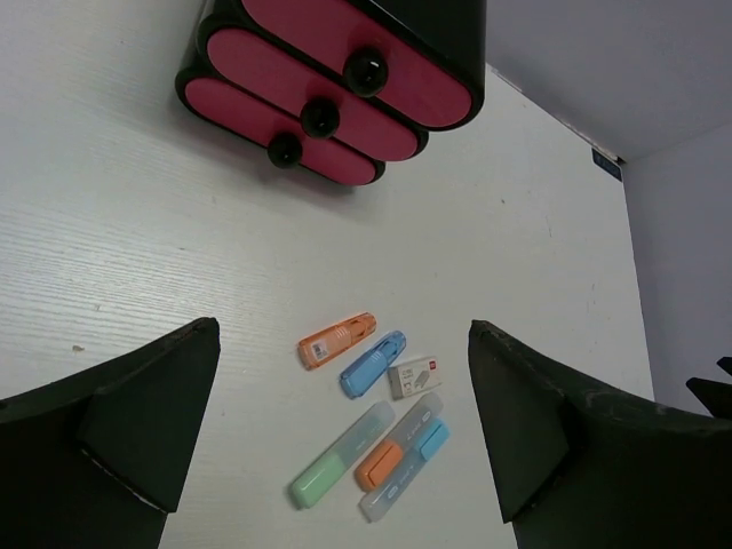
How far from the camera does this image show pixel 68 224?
1.019 feet

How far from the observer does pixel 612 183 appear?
2.821 feet

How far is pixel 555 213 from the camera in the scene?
70.4 cm

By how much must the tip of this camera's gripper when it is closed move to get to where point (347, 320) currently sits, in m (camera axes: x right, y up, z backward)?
(-0.004, -0.023, -0.275)

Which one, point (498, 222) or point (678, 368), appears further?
point (678, 368)

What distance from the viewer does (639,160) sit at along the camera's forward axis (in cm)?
91.8

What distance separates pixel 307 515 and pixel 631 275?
0.734 m

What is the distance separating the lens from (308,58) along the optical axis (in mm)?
309

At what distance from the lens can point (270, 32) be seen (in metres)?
0.292

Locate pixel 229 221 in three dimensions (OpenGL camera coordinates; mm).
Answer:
(-109, 49, -381)

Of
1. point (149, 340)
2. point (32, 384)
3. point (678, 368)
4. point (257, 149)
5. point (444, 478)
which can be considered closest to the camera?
point (32, 384)

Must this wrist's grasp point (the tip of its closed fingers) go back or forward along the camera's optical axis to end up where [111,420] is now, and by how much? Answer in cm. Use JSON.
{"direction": "back", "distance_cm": 6.3}

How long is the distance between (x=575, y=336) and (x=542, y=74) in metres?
0.420

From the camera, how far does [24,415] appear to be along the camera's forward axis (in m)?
0.070

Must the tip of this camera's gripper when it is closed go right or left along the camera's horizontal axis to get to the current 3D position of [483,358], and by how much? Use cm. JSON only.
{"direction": "right", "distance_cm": 4.1}

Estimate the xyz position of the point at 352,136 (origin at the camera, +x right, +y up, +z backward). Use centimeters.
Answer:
(-0.4, 11.9, -37.5)

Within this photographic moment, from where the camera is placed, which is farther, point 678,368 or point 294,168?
point 678,368

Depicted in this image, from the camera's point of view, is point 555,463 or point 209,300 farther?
point 209,300

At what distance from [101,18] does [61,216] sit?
171mm

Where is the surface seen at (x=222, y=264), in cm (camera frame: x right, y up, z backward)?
(-11.1, 1.2, -36.9)

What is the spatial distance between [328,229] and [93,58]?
0.235 metres

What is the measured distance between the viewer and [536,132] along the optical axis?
2.387ft

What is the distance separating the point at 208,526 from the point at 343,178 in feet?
1.036

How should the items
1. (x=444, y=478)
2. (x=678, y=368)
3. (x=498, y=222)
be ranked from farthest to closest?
(x=678, y=368) > (x=498, y=222) > (x=444, y=478)

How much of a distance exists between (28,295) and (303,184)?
24.0 centimetres

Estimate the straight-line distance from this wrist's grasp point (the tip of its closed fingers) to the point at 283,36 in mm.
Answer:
229

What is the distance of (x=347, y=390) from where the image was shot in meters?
0.406
